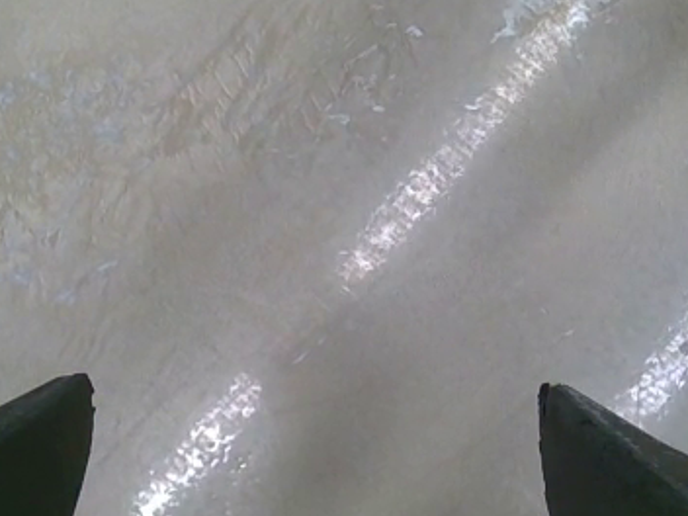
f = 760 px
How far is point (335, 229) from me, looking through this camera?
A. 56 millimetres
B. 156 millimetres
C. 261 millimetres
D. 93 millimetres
C
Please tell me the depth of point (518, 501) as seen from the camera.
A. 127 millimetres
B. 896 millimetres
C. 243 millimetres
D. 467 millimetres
C
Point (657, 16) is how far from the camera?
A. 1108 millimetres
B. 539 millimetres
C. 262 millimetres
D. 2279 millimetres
C
